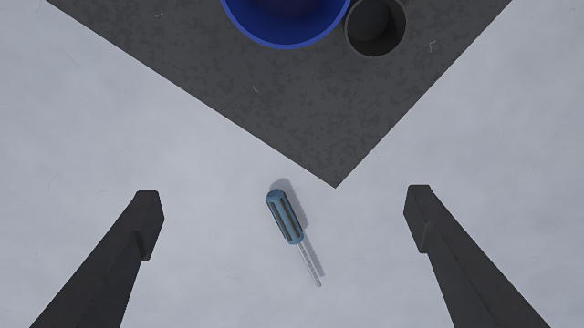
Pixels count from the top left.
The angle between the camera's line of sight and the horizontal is 61°.
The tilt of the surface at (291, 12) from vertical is 90°.
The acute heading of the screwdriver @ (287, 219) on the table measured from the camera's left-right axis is 69°.
